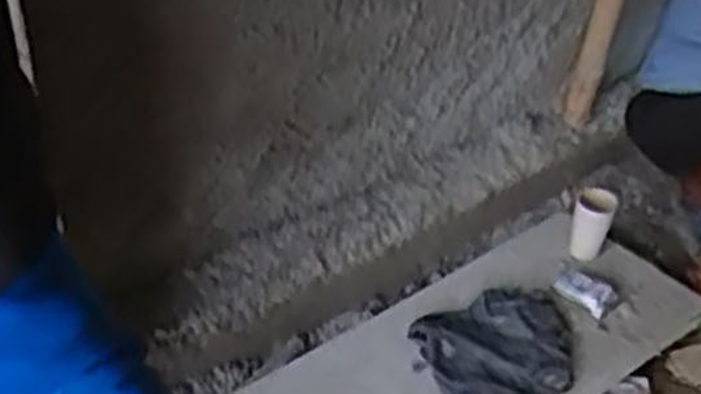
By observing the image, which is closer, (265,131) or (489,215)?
(265,131)

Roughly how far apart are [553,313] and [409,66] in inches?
19.33

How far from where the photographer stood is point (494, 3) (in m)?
1.786

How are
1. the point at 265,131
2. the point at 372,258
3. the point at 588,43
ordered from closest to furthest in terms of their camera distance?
the point at 265,131 → the point at 372,258 → the point at 588,43

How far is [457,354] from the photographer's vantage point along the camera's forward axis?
1.643 m

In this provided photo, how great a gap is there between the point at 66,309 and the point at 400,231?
159.1cm

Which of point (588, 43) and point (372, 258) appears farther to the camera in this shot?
point (588, 43)

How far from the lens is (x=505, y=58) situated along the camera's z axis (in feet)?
6.160

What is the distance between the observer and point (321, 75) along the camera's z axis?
1597mm

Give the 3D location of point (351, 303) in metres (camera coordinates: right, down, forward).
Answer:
(0.002, 0.187, 1.774)

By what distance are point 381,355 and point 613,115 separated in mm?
732

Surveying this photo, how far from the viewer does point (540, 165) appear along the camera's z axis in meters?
2.003

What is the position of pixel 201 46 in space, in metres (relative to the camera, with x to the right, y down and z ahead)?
(-0.213, -0.215, 1.440)

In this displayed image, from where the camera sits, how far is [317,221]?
1751mm

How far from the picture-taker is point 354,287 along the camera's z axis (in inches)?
69.37

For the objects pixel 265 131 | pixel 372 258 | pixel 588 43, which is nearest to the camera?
pixel 265 131

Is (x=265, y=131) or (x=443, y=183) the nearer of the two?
(x=265, y=131)

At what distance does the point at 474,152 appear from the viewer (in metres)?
1.930

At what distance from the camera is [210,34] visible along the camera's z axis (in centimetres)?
143.5

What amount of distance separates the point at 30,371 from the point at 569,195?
6.107ft

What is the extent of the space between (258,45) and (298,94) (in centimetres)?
12.8

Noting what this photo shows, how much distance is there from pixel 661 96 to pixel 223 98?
0.911 meters

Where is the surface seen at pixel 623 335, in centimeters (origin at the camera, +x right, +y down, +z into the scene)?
(44.9, 22.9, 167.7)
